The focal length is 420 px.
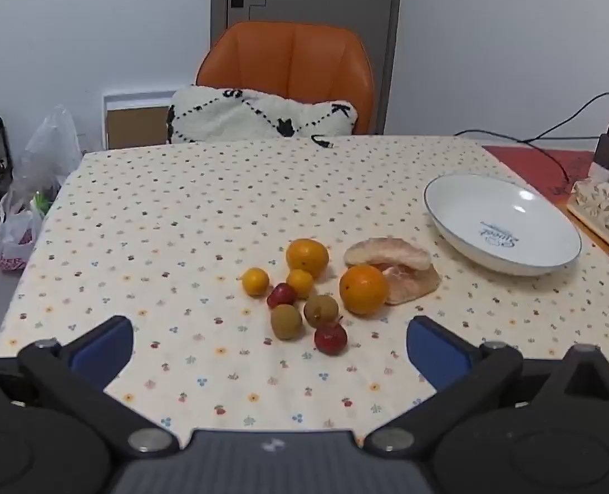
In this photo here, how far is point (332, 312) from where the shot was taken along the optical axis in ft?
1.08

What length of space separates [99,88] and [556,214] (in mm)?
1752

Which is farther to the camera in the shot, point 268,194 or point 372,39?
point 372,39

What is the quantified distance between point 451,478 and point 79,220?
1.545ft

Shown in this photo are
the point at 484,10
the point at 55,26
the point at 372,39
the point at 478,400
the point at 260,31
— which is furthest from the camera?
the point at 372,39

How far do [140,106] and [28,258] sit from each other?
0.78 m

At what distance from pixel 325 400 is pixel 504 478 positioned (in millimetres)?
239

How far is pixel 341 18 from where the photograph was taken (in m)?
1.67

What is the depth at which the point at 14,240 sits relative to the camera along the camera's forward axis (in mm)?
1323

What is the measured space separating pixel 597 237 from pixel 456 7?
1.23 m

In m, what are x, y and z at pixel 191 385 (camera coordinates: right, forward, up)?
(-0.078, 0.275, -0.100)

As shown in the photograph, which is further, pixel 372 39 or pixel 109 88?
pixel 372 39

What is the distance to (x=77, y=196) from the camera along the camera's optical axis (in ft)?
1.53

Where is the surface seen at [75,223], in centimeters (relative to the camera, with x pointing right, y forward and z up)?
(-25.9, 42.0, 2.4)

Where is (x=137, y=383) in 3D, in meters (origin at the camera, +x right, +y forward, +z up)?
(-0.118, 0.269, -0.100)

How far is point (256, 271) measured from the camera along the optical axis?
1.168ft

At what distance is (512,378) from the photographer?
0.275 feet

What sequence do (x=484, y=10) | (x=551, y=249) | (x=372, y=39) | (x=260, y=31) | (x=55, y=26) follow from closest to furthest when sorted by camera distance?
(x=551, y=249) < (x=260, y=31) < (x=484, y=10) < (x=55, y=26) < (x=372, y=39)

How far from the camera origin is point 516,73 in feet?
3.70

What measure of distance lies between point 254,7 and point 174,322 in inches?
64.11

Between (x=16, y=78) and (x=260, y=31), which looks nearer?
(x=260, y=31)

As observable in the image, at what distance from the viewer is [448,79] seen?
1.48m

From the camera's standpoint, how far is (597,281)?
0.41 metres
